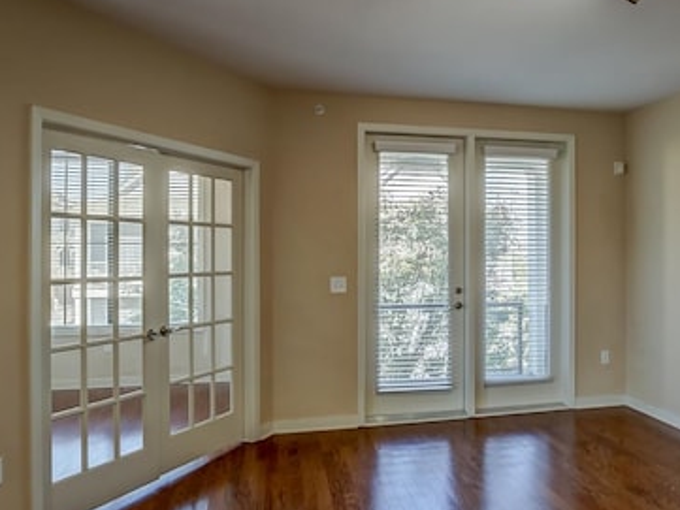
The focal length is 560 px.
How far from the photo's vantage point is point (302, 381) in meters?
4.42

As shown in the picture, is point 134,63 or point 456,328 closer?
point 134,63

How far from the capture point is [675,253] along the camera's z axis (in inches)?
163

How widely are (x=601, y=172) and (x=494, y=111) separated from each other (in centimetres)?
113

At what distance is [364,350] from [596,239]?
87.8 inches

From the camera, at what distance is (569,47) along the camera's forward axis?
3180 mm

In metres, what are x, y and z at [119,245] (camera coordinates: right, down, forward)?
(-1.17, -0.06, 3.26)

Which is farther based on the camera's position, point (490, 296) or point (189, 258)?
point (490, 296)

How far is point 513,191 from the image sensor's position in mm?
4629

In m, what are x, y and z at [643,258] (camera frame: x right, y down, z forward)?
(2.59, 0.03, 4.50)

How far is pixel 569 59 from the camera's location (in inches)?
133

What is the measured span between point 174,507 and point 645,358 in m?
3.71

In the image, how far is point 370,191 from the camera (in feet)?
14.6

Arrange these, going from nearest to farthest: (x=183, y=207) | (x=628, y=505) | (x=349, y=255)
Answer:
(x=628, y=505) < (x=183, y=207) < (x=349, y=255)

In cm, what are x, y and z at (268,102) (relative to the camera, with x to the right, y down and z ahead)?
(-51, -115, 431)

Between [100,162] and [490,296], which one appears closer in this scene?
[100,162]

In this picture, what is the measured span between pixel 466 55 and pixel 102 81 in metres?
2.05

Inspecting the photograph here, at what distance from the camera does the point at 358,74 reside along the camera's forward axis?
3875mm

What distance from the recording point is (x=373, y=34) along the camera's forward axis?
3131 millimetres

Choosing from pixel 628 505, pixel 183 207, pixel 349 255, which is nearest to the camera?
pixel 628 505

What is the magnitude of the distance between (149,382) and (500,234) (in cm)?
284

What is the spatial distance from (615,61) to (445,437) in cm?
288

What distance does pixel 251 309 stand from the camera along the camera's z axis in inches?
165
